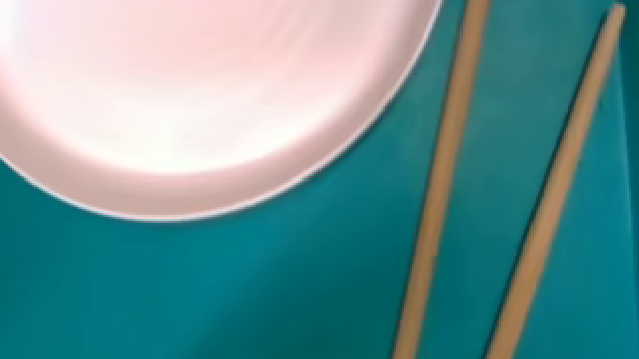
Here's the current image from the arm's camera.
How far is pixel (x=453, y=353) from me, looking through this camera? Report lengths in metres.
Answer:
0.223
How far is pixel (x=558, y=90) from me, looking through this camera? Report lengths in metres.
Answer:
0.222
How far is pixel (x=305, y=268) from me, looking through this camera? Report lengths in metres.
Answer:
0.230
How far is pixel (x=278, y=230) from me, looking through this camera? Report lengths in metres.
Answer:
0.232
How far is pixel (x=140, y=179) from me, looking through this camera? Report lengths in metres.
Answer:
0.232
